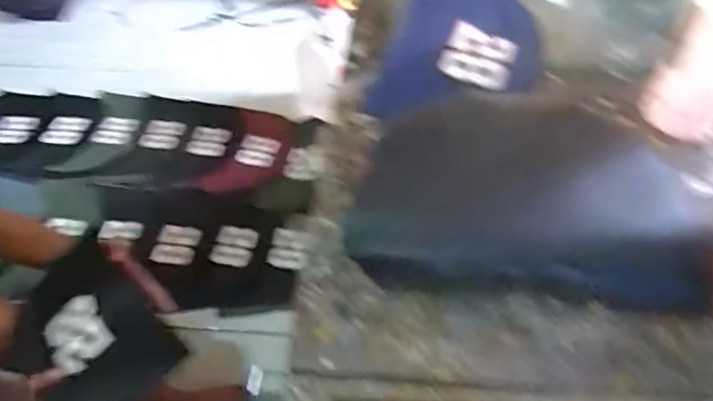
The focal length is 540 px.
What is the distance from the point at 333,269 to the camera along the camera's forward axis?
0.52 m

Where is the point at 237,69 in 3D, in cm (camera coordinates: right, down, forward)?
(-37.3, -41.8, 170.0)

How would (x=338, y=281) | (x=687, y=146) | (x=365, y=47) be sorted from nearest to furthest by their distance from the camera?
(x=338, y=281) → (x=687, y=146) → (x=365, y=47)

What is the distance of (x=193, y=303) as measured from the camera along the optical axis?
1.25 m

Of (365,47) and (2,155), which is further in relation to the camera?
(2,155)

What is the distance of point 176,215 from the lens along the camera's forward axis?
1.40 meters

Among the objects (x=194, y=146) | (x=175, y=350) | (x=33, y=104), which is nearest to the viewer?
(x=175, y=350)

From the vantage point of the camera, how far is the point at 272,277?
1273mm

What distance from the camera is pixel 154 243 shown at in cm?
135.8

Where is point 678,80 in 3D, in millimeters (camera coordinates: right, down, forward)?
(362, -135, 574)

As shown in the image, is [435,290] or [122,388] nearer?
[435,290]

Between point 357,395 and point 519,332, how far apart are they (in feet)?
0.48

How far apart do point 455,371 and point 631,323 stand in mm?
159

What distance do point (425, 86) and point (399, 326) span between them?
0.30 metres

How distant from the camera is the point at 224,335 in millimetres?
1189

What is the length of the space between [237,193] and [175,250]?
8.59 inches

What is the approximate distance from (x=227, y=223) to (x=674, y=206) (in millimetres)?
1076

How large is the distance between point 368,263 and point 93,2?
2.05 metres

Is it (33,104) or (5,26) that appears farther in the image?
(5,26)

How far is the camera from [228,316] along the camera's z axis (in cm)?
120.7

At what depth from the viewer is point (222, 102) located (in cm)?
165.8

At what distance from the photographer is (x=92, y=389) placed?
2.601 ft

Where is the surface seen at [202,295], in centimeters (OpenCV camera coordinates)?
(-34.1, 20.5, 125.5)
